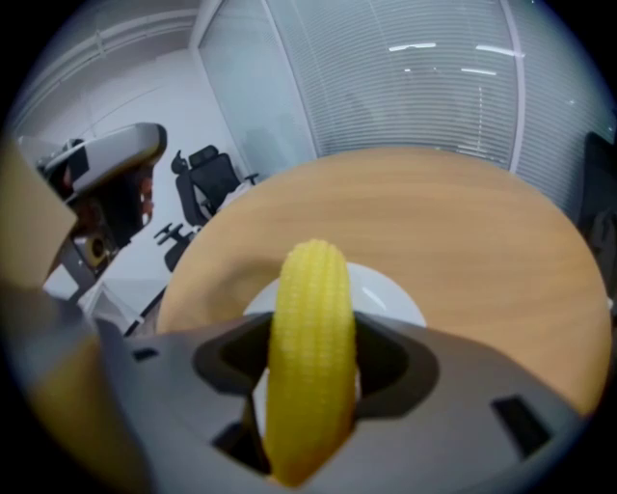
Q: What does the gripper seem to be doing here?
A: It seems to be picking up or putting down a corn cob over a plate on a table.
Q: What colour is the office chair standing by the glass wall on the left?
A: The office chair is black.
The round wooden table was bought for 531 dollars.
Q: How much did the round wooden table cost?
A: 531 dollars
Q: Of the corn cob at (308, 339) and point (217, 215), which lies nearer to the camera?
A: the corn cob at (308, 339)
Q: Depth to the plate at (394, 296), please. (Unit: centimeters)
A: 10.8 cm
Q: How far does the plate at (394, 296) sit from point (227, 187)? (Unit: centimeters)
A: 190.1 cm
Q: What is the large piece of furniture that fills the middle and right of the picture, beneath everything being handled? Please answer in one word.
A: Table
